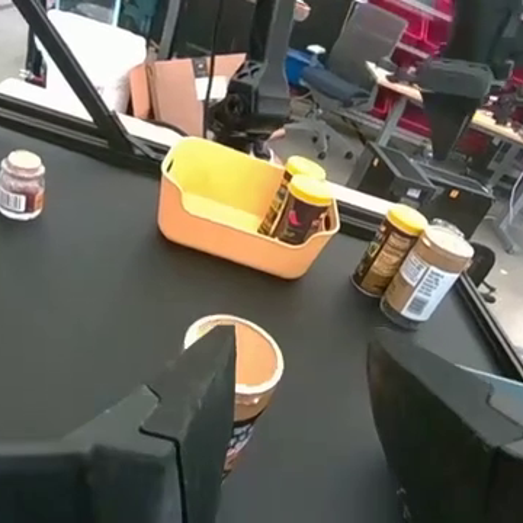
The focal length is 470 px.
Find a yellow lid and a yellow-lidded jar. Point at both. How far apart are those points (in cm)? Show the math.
Yellow lid: pixel (310, 189), depth ≈ 50.8 cm
Yellow-lidded jar: pixel (404, 224), depth ≈ 53.6 cm
Difference across the image ≈ 11.6 cm
Depth difference = 53.6 - 50.8 = 2.8 cm
Distance = √(difference across the image² + depth difference²) = √(11.6² + 2.8²) = 11.9 cm
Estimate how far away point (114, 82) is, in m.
2.04
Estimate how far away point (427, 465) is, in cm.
7.6
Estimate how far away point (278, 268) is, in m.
0.53
